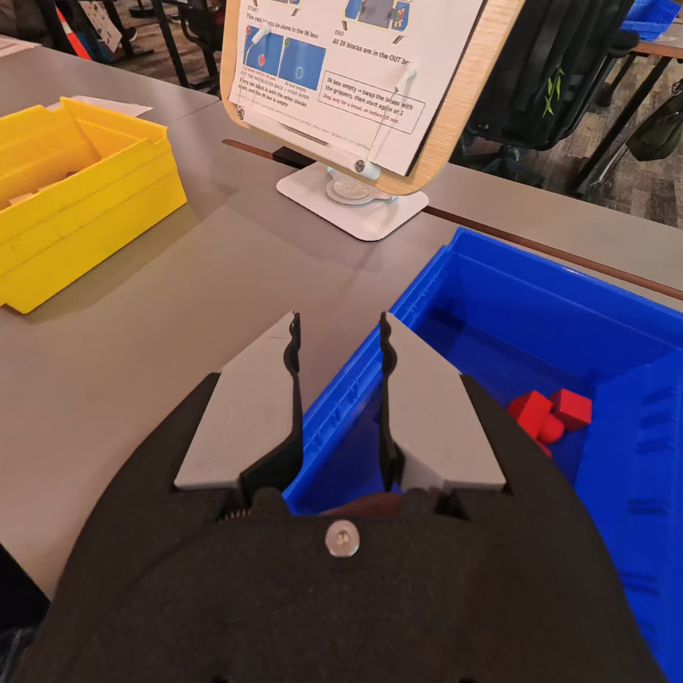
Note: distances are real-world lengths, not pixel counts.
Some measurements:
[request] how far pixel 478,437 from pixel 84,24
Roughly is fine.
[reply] About 155 cm.
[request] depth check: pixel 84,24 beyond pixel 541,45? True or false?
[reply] False.
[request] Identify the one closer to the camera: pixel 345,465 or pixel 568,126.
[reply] Pixel 345,465.
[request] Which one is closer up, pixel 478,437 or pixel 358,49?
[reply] Pixel 478,437.
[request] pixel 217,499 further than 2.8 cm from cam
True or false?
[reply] True.
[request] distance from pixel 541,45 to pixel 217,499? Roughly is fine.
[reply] About 174 cm.
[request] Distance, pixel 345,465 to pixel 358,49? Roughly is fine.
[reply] About 41 cm.
